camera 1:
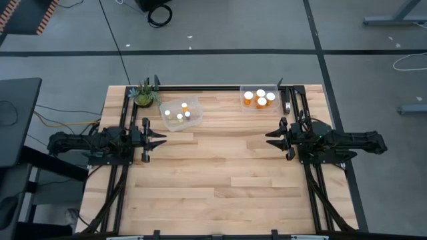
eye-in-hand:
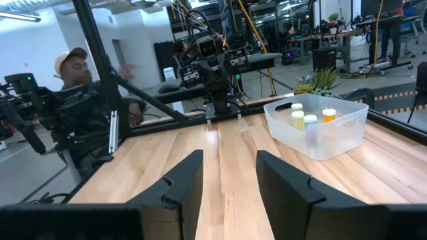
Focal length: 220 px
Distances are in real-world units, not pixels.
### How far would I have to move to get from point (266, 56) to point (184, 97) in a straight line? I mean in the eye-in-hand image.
516mm

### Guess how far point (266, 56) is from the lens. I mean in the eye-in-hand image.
1196mm

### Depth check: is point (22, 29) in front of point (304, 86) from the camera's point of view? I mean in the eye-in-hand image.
no

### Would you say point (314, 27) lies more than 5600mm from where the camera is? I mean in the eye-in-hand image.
no

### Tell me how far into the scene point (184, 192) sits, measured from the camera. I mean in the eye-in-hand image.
65mm

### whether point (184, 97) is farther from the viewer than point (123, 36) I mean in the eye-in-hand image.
no

